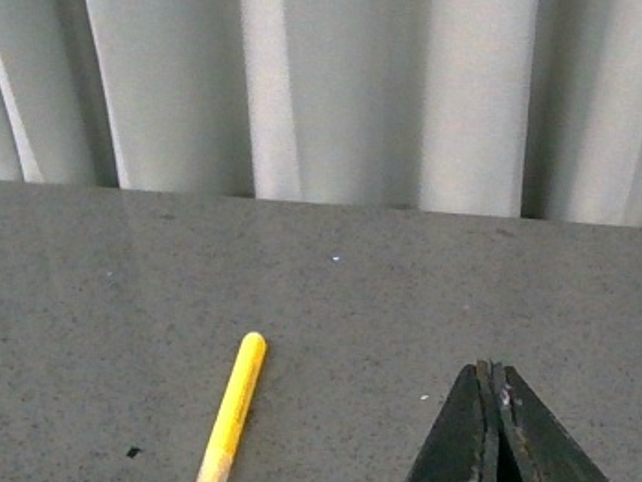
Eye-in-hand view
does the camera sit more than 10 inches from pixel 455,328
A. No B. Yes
B
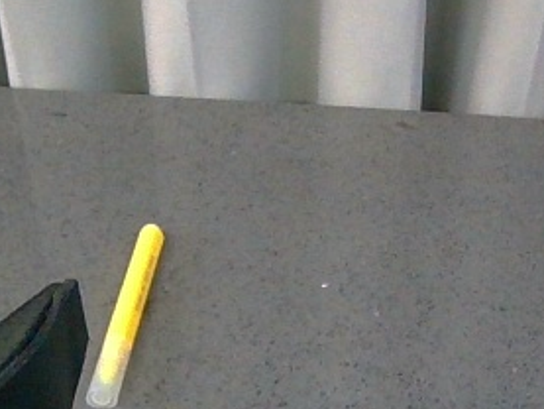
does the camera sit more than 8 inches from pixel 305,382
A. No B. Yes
B
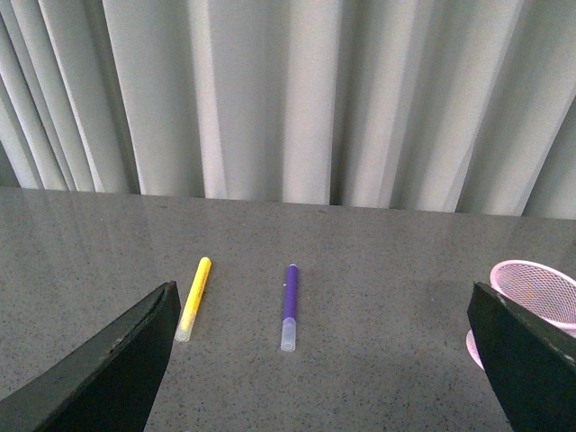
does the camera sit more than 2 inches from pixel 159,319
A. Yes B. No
A
